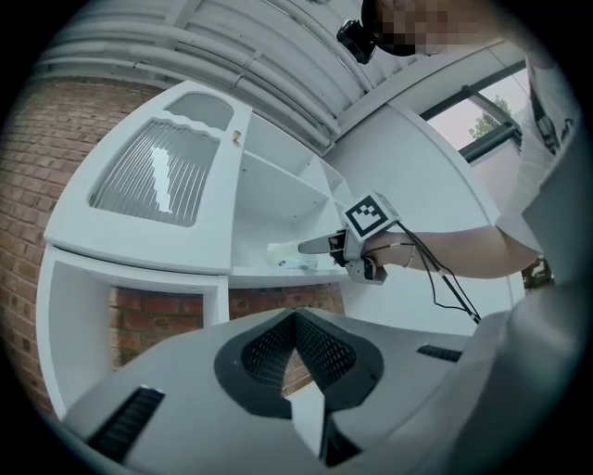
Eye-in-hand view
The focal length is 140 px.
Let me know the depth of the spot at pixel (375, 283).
About 223 millimeters
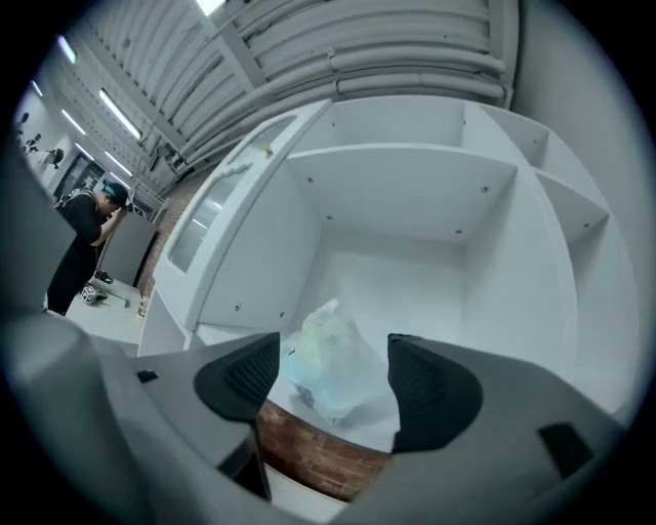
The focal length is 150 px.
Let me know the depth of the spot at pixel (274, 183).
About 254 millimeters
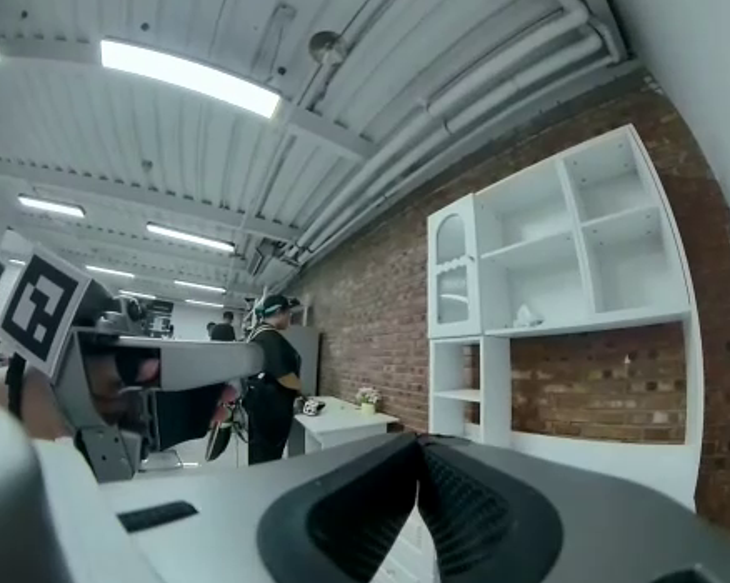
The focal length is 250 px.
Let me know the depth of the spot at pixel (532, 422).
About 882 millimeters
